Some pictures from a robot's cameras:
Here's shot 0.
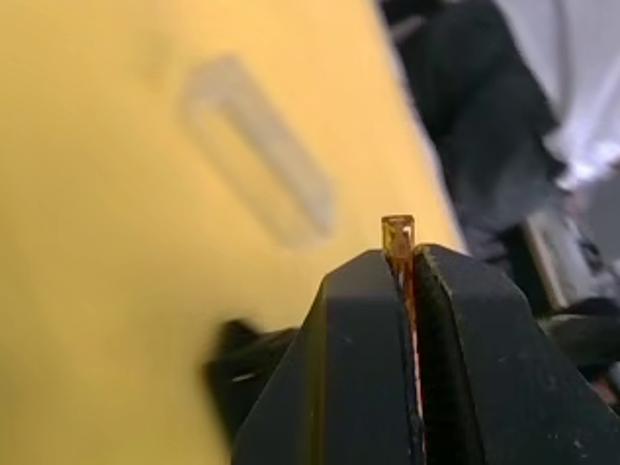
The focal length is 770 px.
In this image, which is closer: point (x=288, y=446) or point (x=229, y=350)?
point (x=288, y=446)
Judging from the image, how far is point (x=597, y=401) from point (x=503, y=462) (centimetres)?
1.2
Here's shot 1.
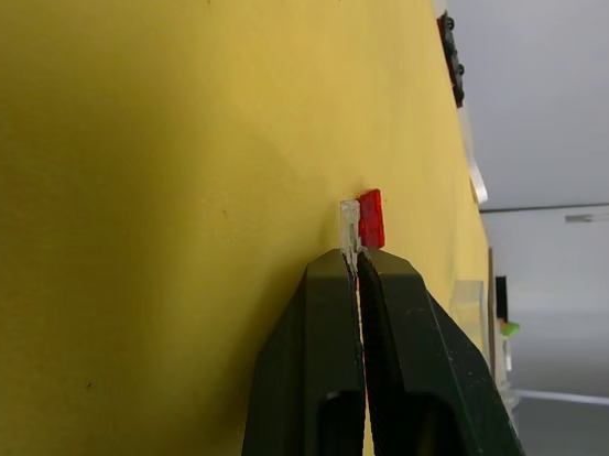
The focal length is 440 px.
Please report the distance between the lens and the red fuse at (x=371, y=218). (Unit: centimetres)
12.2
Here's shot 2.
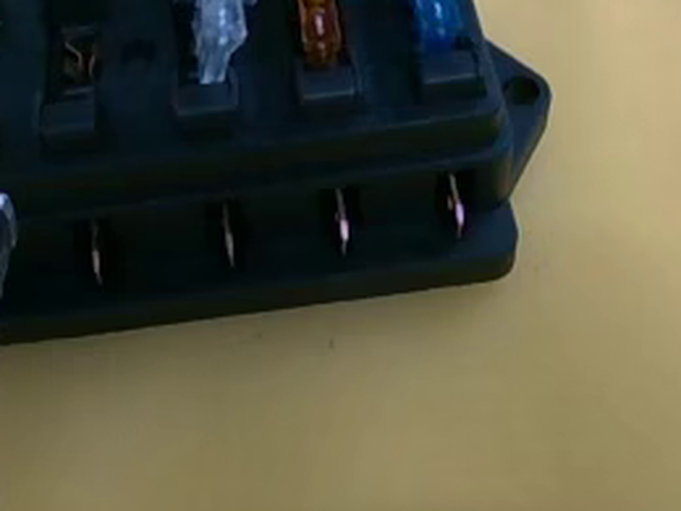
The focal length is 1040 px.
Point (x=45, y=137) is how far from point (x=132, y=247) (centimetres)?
2.0
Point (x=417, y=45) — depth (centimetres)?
12.6
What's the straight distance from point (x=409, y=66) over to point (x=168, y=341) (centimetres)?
4.9
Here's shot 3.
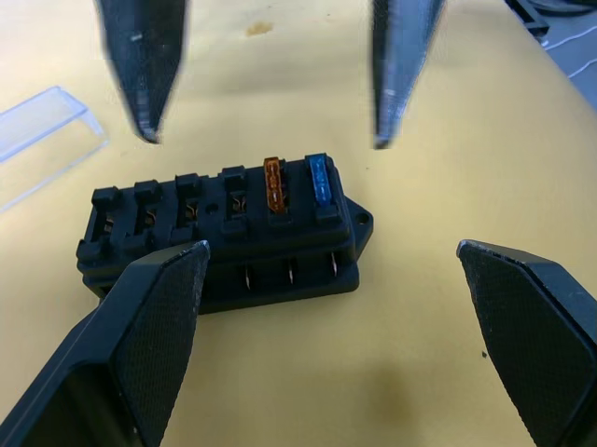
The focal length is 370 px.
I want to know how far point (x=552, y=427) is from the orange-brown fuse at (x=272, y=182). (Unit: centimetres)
9.5
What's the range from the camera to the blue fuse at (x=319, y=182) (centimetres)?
12.2
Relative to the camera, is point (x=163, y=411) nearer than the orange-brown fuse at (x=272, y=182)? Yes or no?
yes
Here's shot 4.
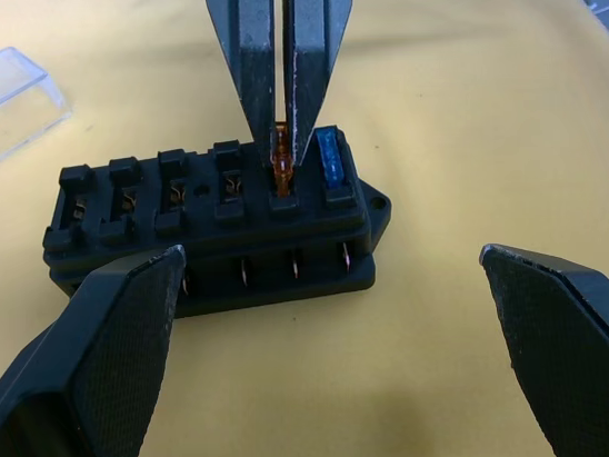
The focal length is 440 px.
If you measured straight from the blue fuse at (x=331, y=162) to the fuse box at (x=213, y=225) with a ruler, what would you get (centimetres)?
3.6
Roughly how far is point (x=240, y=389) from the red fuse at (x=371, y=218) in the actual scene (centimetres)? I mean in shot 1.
6.4
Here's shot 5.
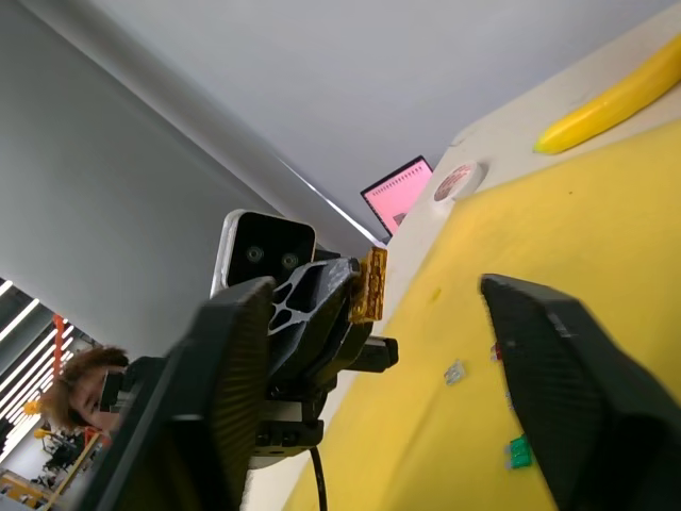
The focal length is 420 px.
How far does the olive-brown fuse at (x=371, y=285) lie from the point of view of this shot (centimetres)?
11.5
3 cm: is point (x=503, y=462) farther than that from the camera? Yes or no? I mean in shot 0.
yes
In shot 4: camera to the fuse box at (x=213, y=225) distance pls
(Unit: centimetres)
11.8
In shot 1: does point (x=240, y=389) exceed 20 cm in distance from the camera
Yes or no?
no
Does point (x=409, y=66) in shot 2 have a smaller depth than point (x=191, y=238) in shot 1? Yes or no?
no
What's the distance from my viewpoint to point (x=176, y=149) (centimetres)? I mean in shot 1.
6.6
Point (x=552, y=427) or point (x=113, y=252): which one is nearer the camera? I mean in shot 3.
point (x=552, y=427)
